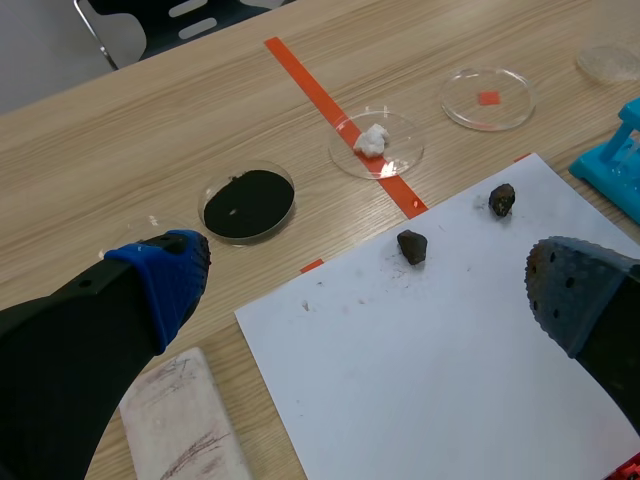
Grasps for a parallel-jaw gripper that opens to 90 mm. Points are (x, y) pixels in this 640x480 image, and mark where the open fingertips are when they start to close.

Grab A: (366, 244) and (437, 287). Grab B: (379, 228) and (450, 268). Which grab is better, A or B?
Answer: B

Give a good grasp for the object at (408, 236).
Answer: [[382, 246], [439, 255]]

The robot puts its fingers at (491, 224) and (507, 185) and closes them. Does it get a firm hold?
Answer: Yes

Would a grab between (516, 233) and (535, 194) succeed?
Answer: No

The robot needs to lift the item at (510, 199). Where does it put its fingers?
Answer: [[476, 206], [522, 202]]

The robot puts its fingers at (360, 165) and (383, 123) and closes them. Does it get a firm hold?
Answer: Yes

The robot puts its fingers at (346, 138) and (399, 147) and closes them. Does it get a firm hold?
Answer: Yes

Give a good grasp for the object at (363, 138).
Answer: [[334, 149], [409, 138]]

